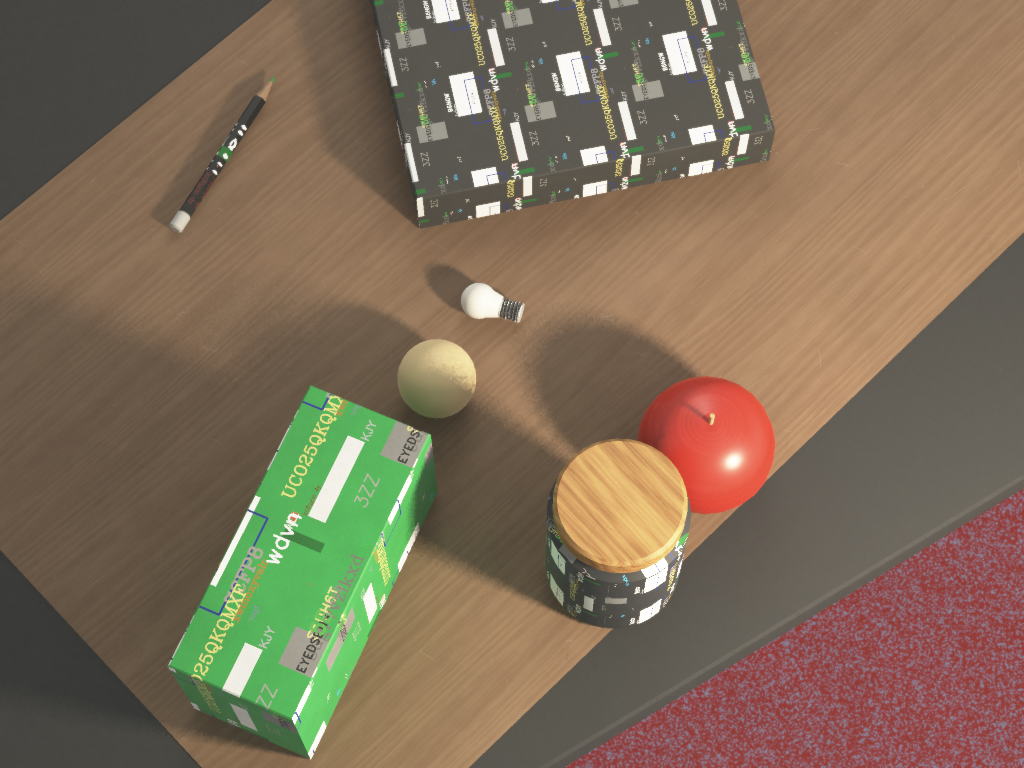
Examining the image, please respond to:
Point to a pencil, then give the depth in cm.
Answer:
[220, 159], 122.2 cm

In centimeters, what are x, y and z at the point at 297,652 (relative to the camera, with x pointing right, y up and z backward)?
(-10.4, -13.0, -102.9)

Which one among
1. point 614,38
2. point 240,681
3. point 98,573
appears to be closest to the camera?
point 240,681

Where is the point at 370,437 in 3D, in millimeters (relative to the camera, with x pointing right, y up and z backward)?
(-71, -27, -1070)

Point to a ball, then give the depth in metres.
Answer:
(436, 378), 1.135 metres

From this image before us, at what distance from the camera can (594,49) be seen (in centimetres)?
121.3

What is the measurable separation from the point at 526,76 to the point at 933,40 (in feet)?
0.811

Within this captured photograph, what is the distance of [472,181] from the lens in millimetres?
1182

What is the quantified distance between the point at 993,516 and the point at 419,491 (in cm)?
111.8

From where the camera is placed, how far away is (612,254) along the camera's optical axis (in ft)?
3.958

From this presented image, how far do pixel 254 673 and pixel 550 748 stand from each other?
17.0 centimetres

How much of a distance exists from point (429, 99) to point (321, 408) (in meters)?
0.219

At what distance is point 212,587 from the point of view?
1042 millimetres

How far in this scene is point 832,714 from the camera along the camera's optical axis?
2.017 metres

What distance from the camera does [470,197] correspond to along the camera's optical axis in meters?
1.190

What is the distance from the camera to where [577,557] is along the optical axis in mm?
1037

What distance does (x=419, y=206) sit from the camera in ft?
3.893

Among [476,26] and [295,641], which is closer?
[295,641]

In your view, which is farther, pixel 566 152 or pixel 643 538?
pixel 566 152
